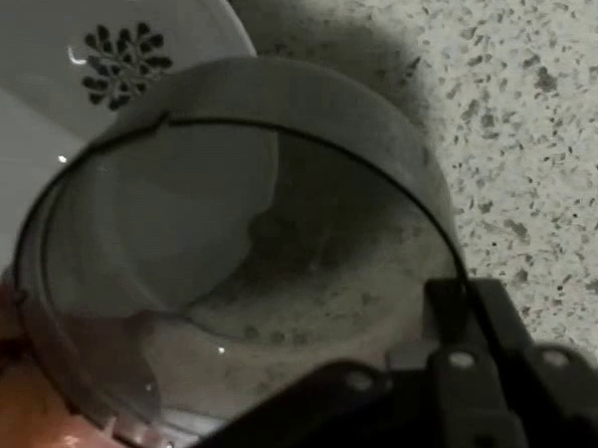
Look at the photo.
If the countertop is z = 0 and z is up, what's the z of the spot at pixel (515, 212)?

Around 0 inches.

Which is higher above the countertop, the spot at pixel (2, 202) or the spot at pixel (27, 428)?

The spot at pixel (27, 428).

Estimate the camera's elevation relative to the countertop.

Around 11 inches.

